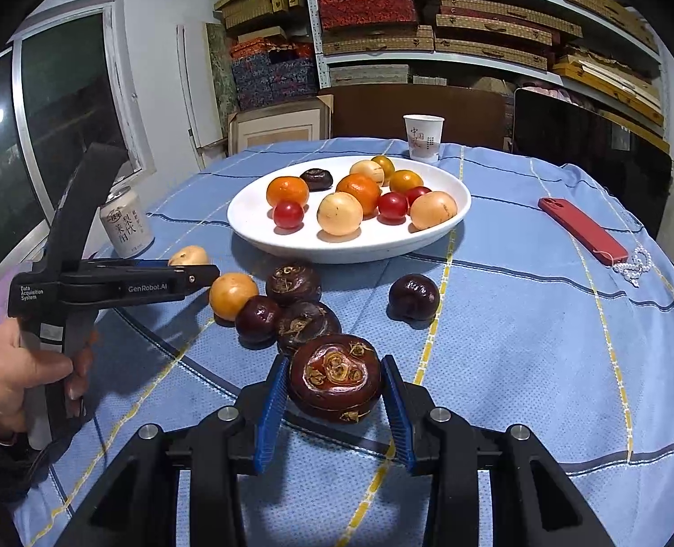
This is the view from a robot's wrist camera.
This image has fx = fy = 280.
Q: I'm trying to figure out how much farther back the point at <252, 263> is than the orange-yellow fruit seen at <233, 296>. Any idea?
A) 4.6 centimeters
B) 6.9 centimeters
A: B)
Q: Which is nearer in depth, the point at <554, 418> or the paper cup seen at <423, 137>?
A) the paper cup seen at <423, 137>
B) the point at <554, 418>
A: B)
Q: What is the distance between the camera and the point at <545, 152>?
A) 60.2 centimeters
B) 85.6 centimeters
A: B)
